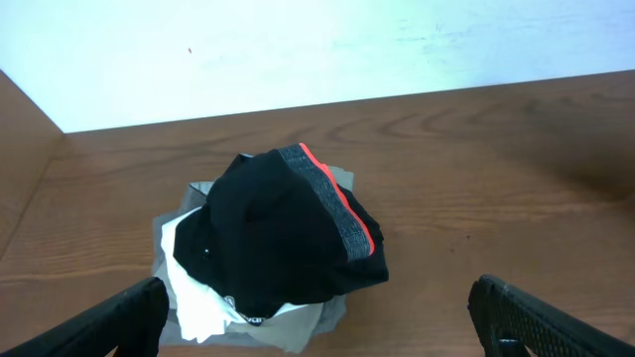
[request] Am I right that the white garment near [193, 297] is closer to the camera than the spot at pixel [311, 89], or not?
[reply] Yes.
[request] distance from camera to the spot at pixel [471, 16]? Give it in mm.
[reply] 618
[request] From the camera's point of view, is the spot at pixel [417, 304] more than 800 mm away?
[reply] No.
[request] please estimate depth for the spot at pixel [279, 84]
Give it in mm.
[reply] 698
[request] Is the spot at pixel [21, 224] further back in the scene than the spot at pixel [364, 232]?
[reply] Yes.
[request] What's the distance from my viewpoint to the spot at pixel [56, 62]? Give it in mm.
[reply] 611
